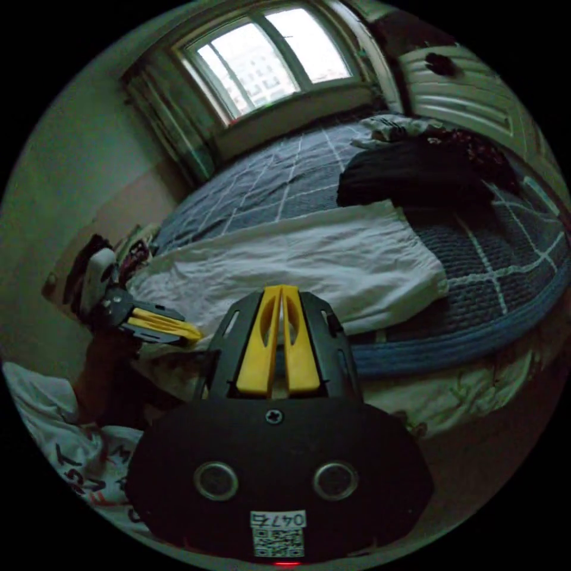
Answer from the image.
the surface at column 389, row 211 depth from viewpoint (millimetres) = 298
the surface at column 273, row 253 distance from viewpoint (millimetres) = 378
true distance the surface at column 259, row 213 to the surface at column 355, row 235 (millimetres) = 381
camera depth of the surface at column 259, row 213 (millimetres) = 560
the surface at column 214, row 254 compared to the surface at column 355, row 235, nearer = surface at column 355, row 235
